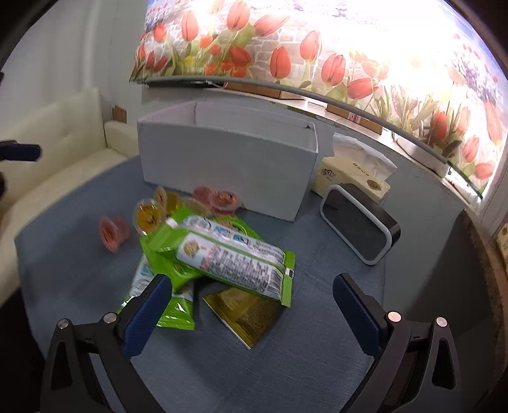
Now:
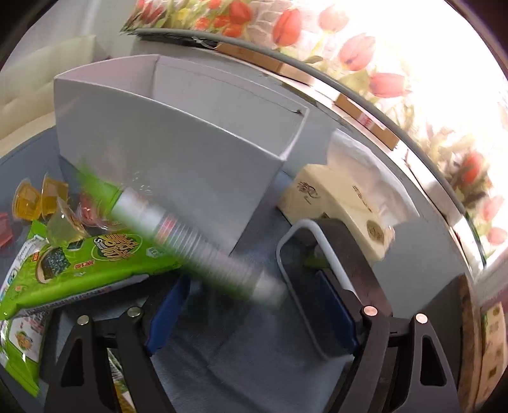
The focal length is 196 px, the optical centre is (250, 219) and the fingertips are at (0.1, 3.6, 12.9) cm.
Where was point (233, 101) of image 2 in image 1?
[263, 129]
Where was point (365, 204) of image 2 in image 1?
[363, 172]
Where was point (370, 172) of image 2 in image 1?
[360, 152]
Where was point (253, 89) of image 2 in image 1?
[275, 118]
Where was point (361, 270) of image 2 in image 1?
[372, 206]
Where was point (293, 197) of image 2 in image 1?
[319, 180]
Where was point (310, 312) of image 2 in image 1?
[351, 238]
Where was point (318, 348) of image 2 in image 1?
[363, 259]
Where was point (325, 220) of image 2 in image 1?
[343, 184]
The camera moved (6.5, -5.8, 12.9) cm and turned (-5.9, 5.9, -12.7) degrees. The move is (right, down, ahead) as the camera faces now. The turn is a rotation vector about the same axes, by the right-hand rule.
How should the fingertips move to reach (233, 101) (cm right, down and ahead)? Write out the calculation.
In image 1: (263, 129)
Lens distortion: too large to triangulate
Depth by eye ~ 26.2 cm
Right of the camera ~ -2.7 cm
Down from the camera ~ -18.3 cm
Offset = (right, down, depth) - fingertips = (-2.7, -18.3, 26.2) - (0.1, 3.6, 12.9) = (-2.8, -21.9, 13.3) cm
Between the fingers? no
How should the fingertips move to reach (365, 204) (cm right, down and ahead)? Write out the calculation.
In image 1: (363, 172)
Lens distortion: too large to triangulate
Depth by eye ~ 19.6 cm
Right of the camera ~ 13.3 cm
Down from the camera ~ -1.8 cm
Offset = (right, down, depth) - fingertips = (13.3, -1.8, 19.6) - (0.1, 3.6, 12.9) = (13.2, -5.4, 6.7) cm
Between the fingers? no
